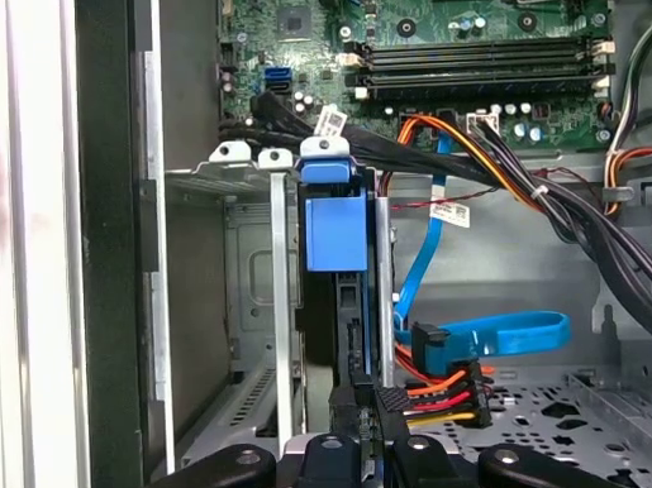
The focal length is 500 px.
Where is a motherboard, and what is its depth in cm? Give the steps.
Location: (385, 15)
Edge pixels: (220, 29), (609, 29)
Apparent span = 609 - 220 = 389 px
Physical span ≈ 24.4 cm
Distance from the camera = focal length * physical span / apparent span = 500 * 24.4 / 389 = 31.4 cm
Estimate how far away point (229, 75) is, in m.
0.318
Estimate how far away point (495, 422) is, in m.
0.265
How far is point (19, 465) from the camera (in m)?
0.353
